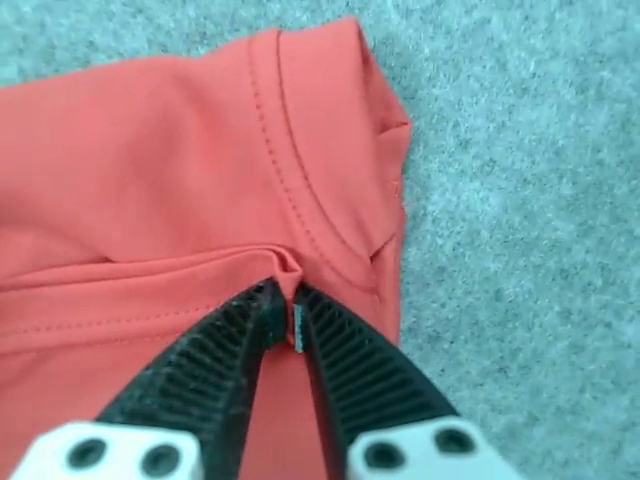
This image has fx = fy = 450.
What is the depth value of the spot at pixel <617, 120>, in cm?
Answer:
14.5
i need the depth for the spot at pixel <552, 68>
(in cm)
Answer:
14.2
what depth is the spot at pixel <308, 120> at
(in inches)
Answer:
5.0
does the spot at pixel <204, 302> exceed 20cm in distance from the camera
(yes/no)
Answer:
No
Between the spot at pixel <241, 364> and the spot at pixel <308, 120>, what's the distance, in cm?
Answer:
6.9
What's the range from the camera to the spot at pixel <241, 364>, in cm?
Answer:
9.9
